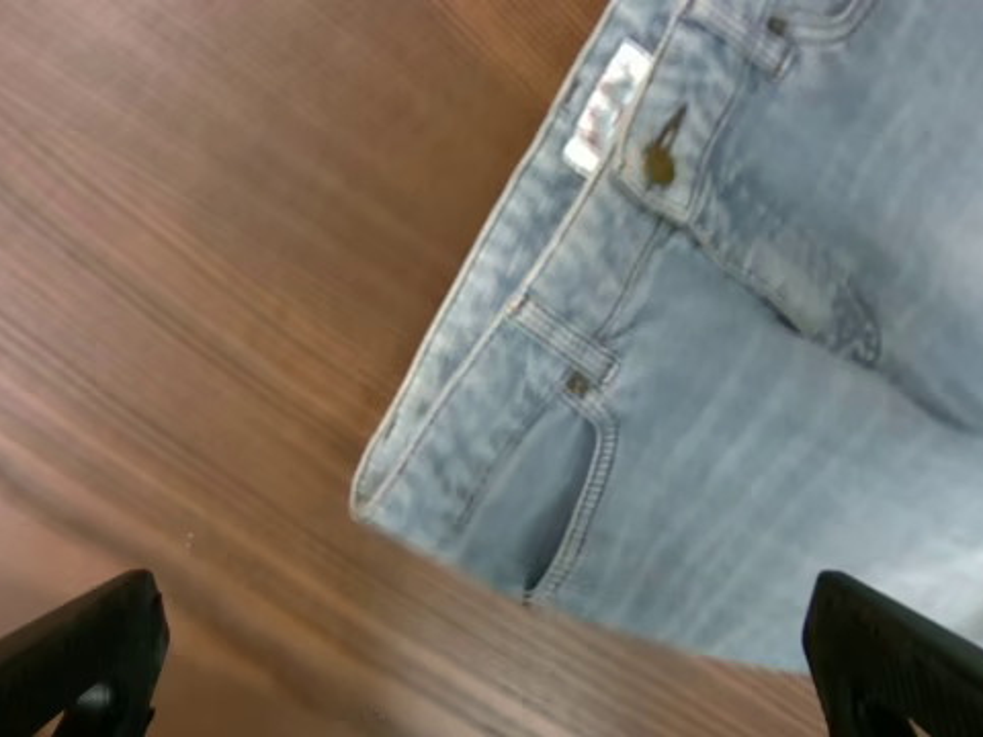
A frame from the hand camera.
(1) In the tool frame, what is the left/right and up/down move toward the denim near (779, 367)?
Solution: The gripper should go 13.6 cm right and 6.4 cm down.
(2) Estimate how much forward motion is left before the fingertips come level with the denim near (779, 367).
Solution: That'd be 21.1 cm.
